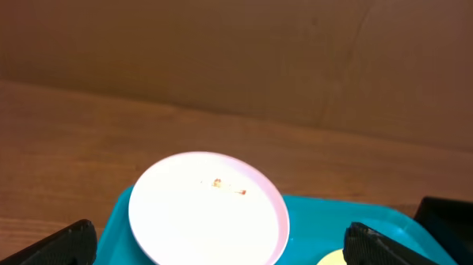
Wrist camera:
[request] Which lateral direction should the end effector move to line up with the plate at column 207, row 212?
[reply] left
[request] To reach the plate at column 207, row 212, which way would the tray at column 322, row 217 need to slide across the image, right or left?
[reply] left
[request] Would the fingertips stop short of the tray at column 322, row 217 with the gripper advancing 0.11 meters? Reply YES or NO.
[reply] YES.
